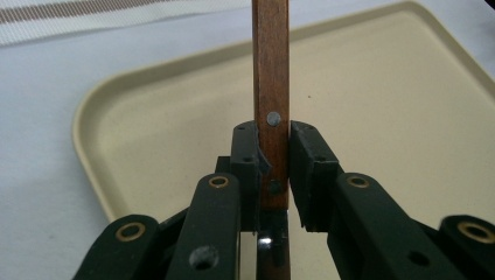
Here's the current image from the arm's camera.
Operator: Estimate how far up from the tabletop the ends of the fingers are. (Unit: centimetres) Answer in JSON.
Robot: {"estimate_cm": 4}
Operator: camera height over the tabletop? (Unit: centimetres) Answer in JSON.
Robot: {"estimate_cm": 13}
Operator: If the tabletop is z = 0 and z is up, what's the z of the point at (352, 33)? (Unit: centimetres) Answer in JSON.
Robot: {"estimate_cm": 0}
